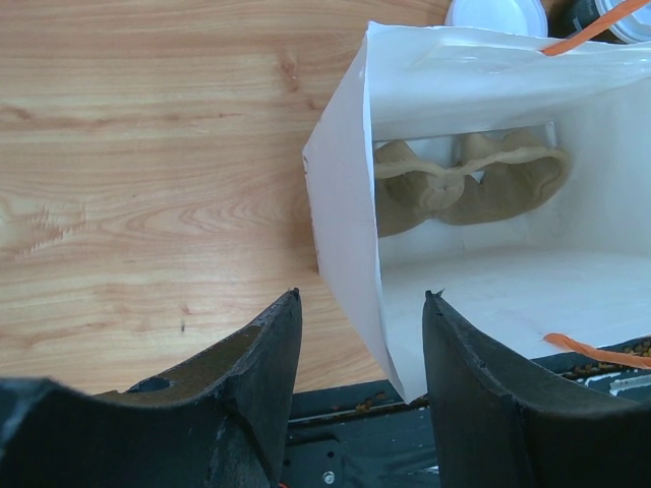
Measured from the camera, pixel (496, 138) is 37.0 cm away.
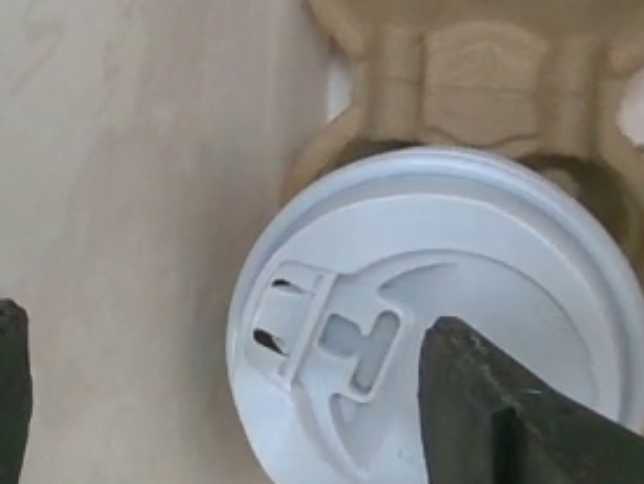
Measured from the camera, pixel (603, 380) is 18.6 cm away.
